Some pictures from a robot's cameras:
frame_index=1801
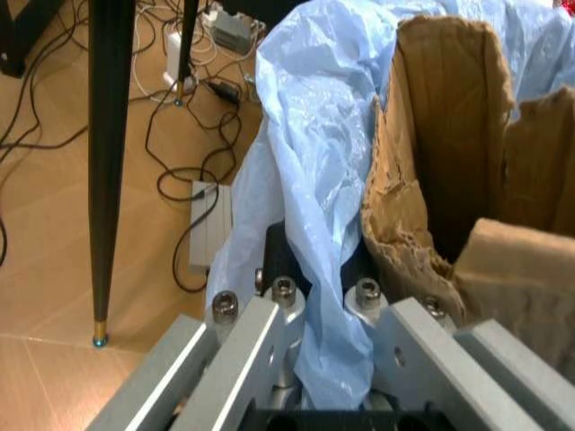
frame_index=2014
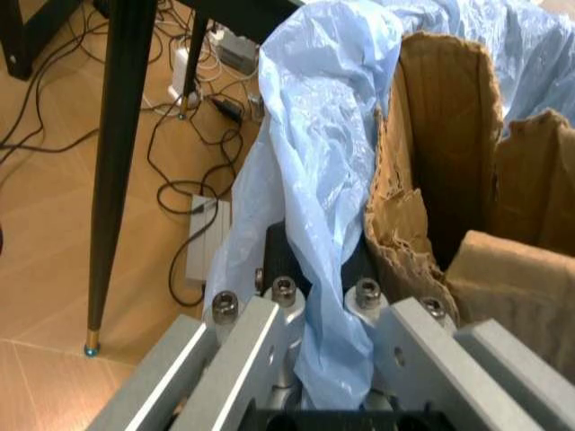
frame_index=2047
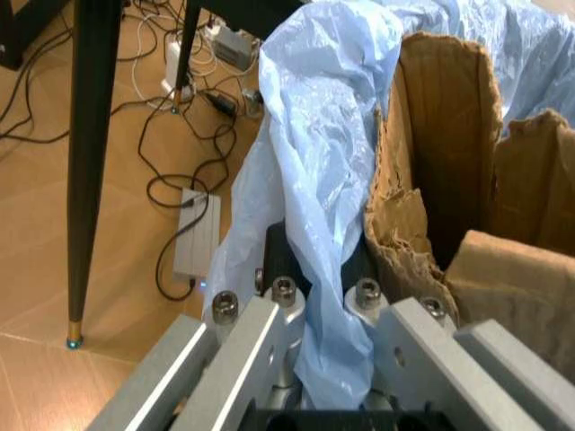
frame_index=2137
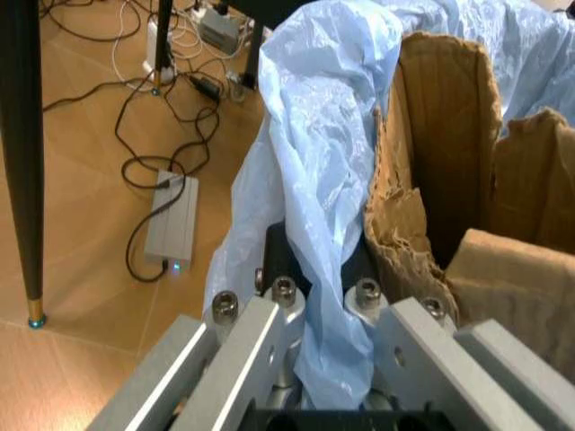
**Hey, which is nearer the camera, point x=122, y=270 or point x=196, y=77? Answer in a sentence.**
Checking point x=122, y=270 against point x=196, y=77, the one with less depth is point x=122, y=270.

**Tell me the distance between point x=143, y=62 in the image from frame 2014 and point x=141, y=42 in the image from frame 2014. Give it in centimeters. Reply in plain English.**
Straight-line distance, point x=143, y=62 in the image from frame 2014 to point x=141, y=42 in the image from frame 2014: 2.5cm.

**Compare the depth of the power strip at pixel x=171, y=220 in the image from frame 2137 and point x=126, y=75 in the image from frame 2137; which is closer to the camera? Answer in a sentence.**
Between the power strip at pixel x=171, y=220 in the image from frame 2137 and point x=126, y=75 in the image from frame 2137, the one that comes first in depth is the power strip at pixel x=171, y=220 in the image from frame 2137.

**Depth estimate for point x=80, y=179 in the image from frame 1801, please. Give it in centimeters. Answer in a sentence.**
The distance between the camera and point x=80, y=179 in the image from frame 1801 comes out to 90.4cm.

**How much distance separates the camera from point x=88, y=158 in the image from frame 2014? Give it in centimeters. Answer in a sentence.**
Point x=88, y=158 in the image from frame 2014 sits 95.7cm from the camera.

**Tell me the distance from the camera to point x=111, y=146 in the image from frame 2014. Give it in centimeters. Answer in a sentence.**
By my estimate, point x=111, y=146 in the image from frame 2014 is 40.8cm from the camera.

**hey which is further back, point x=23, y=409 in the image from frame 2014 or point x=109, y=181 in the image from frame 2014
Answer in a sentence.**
Given point x=23, y=409 in the image from frame 2014 and point x=109, y=181 in the image from frame 2014, the farther one from the lens is point x=23, y=409 in the image from frame 2014.

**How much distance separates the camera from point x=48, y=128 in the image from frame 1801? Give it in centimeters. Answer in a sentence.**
Point x=48, y=128 in the image from frame 1801 lies at roughly 94.2cm from the camera.

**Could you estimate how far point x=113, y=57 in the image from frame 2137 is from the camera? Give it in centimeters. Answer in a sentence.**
Point x=113, y=57 in the image from frame 2137 has a depth from the camera of 117.7cm.

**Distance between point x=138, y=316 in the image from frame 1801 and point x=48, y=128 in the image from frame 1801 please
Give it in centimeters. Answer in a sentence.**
In the real scene, point x=138, y=316 in the image from frame 1801 and point x=48, y=128 in the image from frame 1801 are separated by 58.9cm, point to point.

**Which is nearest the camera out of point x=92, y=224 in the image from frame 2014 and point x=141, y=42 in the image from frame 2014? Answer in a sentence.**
Of point x=92, y=224 in the image from frame 2014 and point x=141, y=42 in the image from frame 2014, the one in front from the camera's view is point x=141, y=42 in the image from frame 2014.

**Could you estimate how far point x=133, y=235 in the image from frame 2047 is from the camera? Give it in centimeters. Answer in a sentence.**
Point x=133, y=235 in the image from frame 2047 is at a depth of 89.1cm.

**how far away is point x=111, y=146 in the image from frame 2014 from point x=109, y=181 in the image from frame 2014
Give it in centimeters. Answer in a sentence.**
distance from point x=109, y=181 in the image from frame 2014 to point x=111, y=146 in the image from frame 2014 is roughly 5.0cm

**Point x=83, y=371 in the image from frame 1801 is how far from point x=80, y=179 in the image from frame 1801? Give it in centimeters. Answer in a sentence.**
Point x=80, y=179 in the image from frame 1801 and point x=83, y=371 in the image from frame 1801 are 45.5cm apart.

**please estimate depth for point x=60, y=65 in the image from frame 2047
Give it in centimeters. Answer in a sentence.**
The picture puts point x=60, y=65 in the image from frame 2047 at a depth of 107.0cm.

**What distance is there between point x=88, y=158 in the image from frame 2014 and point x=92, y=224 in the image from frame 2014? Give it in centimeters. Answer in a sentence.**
From point x=88, y=158 in the image from frame 2014 to point x=92, y=224 in the image from frame 2014 it is 59.7cm.

